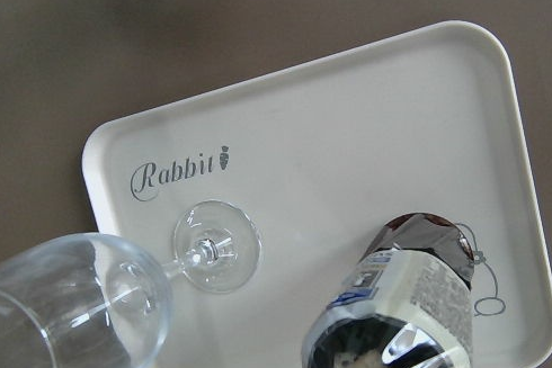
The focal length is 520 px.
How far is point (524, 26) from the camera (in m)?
0.306
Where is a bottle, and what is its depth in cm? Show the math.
Position in the image: (388, 350)
Opposite edges: (303, 345), (471, 348)
Size in pixels = √((471 - 303)² + (348 - 345)²) = 168 px
Actual size ≈ 5.9 cm
Distance from the camera = focal length · actual size / size in pixels = 520 · 5.9 / 168 = 18.3 cm
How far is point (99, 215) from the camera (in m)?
0.401
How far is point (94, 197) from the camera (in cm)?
39.9
